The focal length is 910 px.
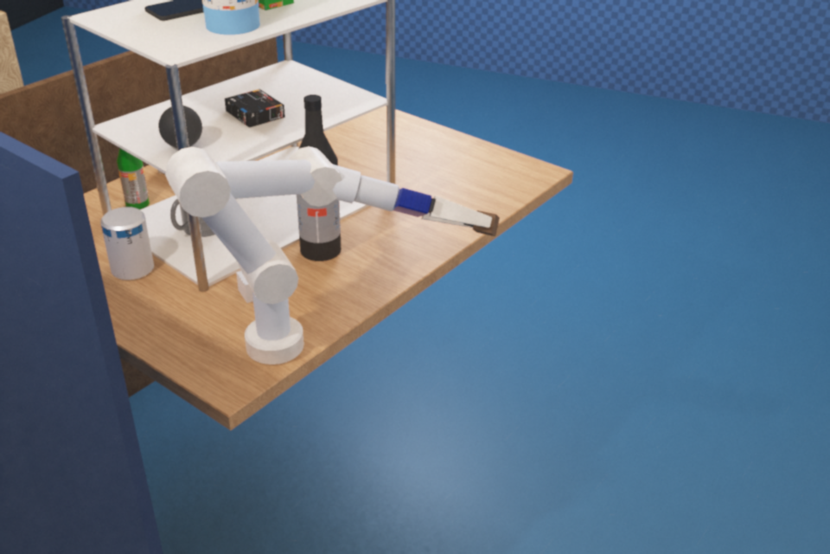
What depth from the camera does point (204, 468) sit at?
222.5cm

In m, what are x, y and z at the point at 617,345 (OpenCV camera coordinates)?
(0.588, 0.199, 2.640)

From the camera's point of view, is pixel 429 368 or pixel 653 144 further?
pixel 653 144

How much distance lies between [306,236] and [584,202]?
6.203ft

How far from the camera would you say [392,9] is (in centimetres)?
163.3

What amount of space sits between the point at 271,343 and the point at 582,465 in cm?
112.0

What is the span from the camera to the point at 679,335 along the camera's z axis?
2.684 meters

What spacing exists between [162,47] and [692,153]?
271.0cm

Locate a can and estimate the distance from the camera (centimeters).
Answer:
(127,243), 155.0 centimeters

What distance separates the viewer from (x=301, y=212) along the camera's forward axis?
5.278ft

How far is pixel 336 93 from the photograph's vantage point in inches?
69.47

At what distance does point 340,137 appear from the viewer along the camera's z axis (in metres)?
2.073

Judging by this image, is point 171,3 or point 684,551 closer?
point 171,3

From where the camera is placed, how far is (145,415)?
7.798 ft

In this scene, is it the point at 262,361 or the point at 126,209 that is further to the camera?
the point at 126,209

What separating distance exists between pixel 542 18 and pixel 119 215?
296.4cm

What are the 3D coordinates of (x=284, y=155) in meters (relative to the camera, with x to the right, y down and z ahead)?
(-0.283, -0.265, 1.982)

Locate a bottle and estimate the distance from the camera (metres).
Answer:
(132,180), 1.757 metres

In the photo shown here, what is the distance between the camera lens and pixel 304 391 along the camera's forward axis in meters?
2.460
